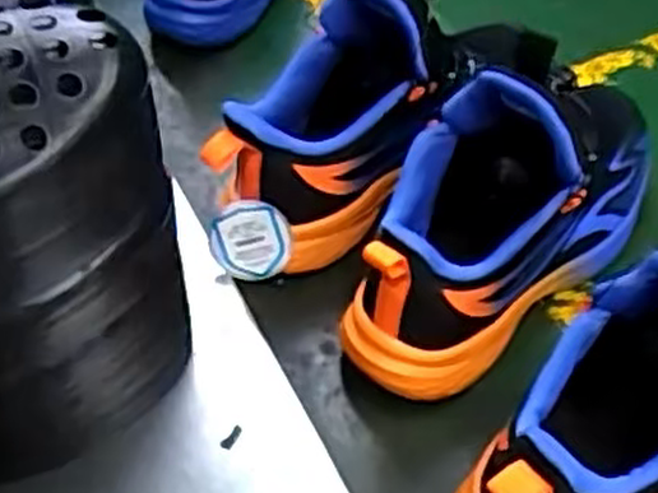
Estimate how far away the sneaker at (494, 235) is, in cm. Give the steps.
Edges: (351, 362), (623, 92)
Actual span parallel to the image plane ≈ 20.2 cm
Span in pixels = √((623 - 351)² + (362 - 92)²) = 383 px
Focal length ≈ 940 px
Depth = focal length · actual span / span in pixels = 940 · 20.2 / 383 = 49.6 cm
